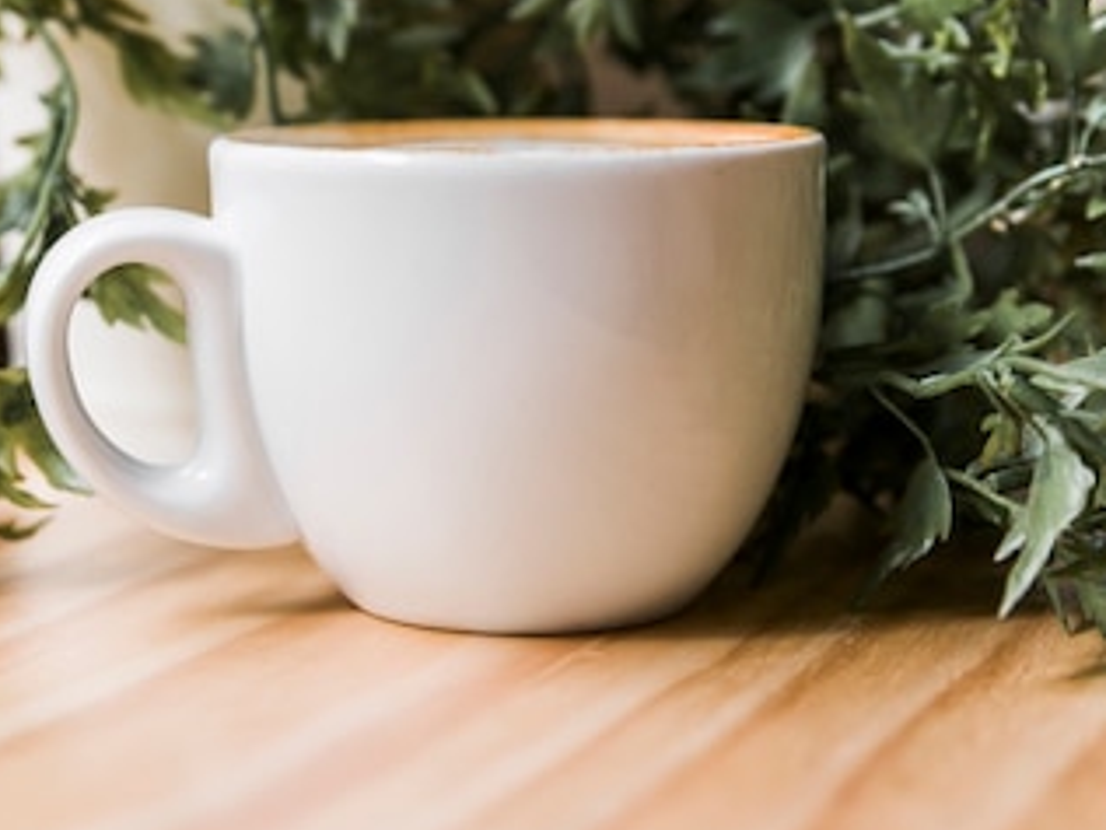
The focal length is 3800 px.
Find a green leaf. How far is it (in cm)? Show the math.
Position in the image: (1044, 509)
Edges: (1009, 611), (1069, 439)
Apparent size = √((1069 - 1009)² + (611 - 439)²) = 182 px
Real size ≈ 2.7 cm
Distance = focal length · real size / apparent size = 3800 · 2.7 / 182 = 56.4 cm
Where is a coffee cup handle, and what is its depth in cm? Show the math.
Position in the image: (218, 379)
Edges: (96, 218), (232, 548)
Apparent size = √((232 - 96)² + (548 - 218)²) = 357 px
Real size ≈ 5.7 cm
Distance = focal length · real size / apparent size = 3800 · 5.7 / 357 = 60.7 cm
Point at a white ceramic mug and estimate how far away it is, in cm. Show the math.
Position in the image: (470, 358)
Edges: (36, 372), (813, 344)
Apparent size = √((813 - 36)² + (372 - 344)²) = 778 px
Real size ≈ 11.9 cm
Distance = focal length · real size / apparent size = 3800 · 11.9 / 778 = 58.1 cm
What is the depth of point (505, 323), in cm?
57.3
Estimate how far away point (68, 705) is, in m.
0.564
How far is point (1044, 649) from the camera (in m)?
0.593
